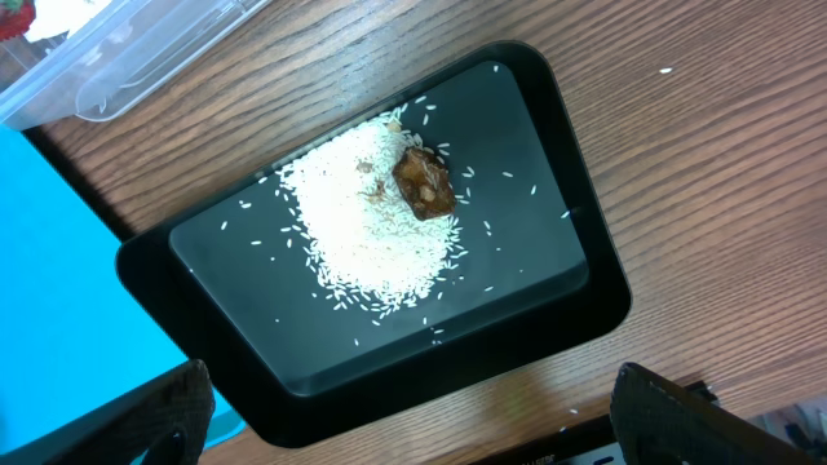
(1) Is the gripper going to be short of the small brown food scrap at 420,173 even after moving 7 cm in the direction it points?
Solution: Yes
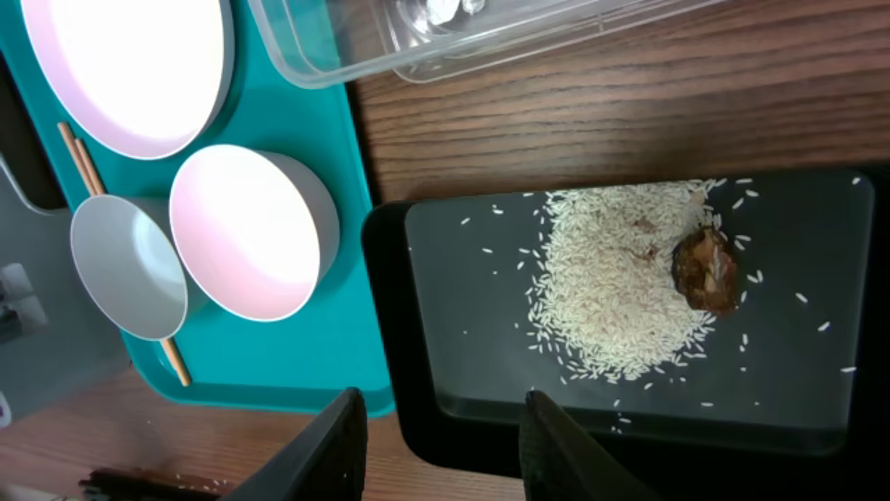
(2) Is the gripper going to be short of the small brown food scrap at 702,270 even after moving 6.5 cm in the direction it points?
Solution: Yes
